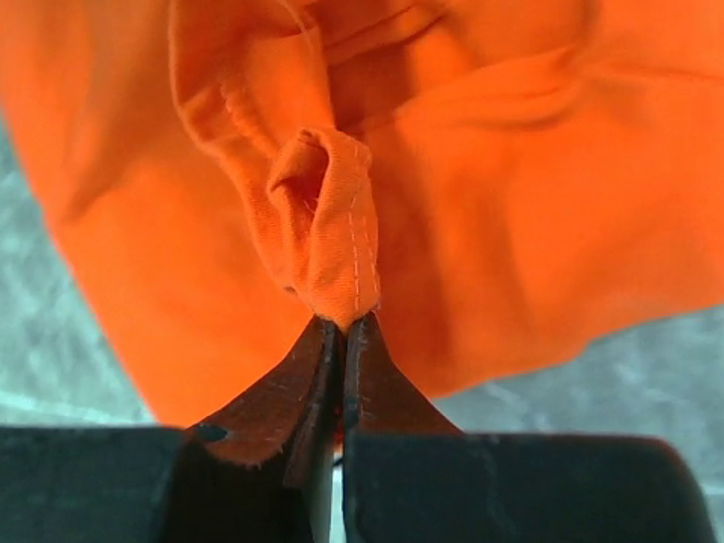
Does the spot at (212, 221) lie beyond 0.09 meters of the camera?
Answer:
yes
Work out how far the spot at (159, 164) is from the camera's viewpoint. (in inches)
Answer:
The camera is 7.5 inches from the spot at (159, 164).
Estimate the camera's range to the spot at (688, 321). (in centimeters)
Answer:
The depth is 18.4 centimeters.
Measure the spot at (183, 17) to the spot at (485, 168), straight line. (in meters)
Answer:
Approximately 0.092 meters.
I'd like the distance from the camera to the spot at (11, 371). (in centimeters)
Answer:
28.1 centimeters from the camera.
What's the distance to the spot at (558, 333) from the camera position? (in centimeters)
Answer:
18.1 centimeters or so.
